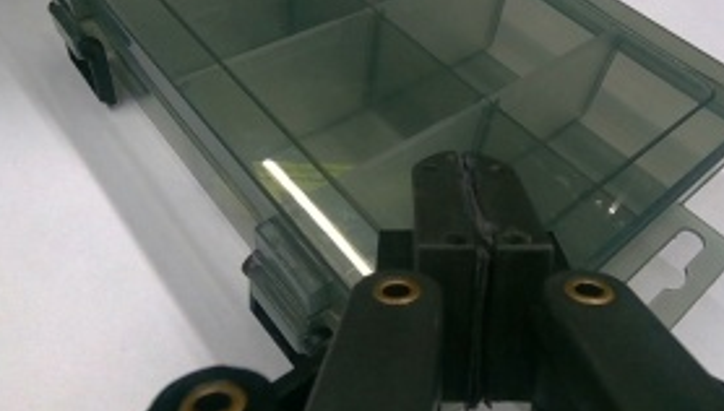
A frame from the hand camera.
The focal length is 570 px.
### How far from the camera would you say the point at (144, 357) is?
14.3 centimetres

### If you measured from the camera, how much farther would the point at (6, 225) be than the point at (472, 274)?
8.6 centimetres

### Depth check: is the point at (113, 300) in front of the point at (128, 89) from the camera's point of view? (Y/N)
Y

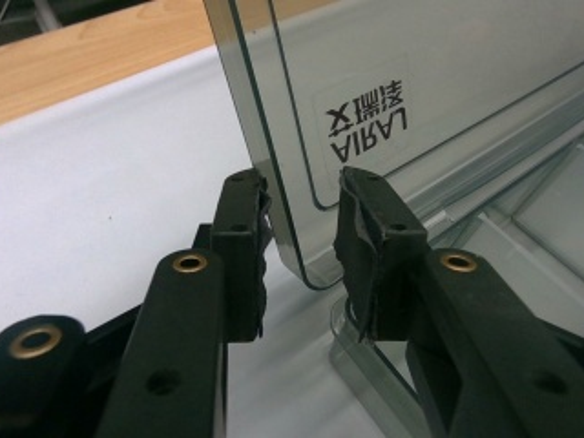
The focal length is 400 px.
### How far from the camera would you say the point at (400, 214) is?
8.3 centimetres

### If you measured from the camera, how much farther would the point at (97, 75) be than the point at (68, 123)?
4.9 centimetres

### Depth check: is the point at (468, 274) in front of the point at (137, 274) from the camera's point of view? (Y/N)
Y

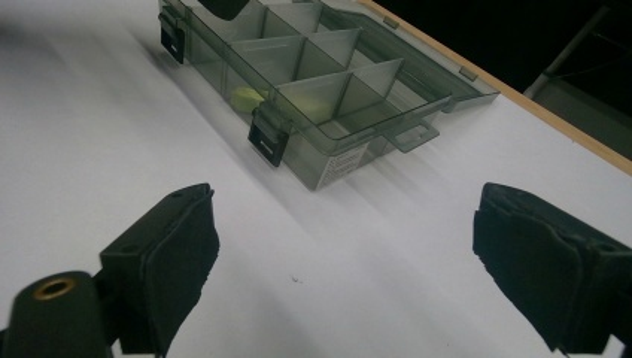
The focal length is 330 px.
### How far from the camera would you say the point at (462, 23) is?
184.9 centimetres

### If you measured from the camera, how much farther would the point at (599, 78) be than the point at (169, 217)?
130.2 centimetres

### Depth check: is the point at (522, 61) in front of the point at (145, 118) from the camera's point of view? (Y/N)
N

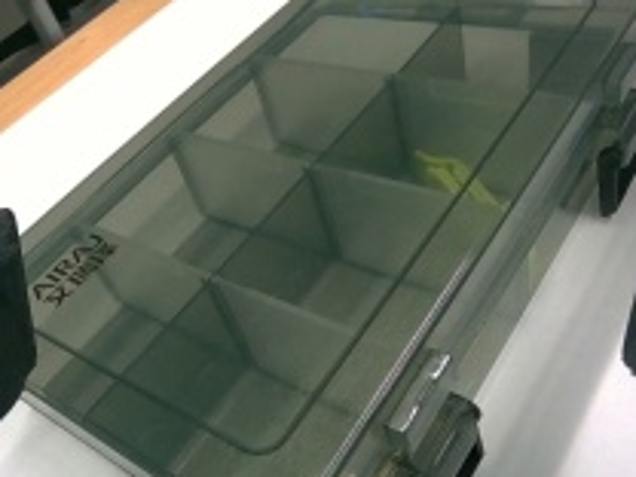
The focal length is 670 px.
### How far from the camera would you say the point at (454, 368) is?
13.8 centimetres

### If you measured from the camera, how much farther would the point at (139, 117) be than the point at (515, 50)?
8.8 centimetres

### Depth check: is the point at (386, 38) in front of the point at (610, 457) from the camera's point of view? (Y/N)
N

